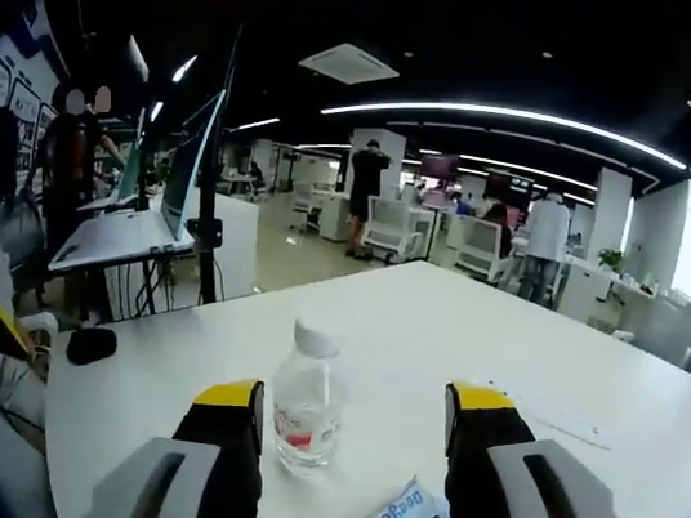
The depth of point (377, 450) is 0.25 m.
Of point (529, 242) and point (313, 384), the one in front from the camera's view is point (313, 384).
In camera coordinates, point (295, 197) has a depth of 4.85 m.
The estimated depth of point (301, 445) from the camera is 0.18 m.
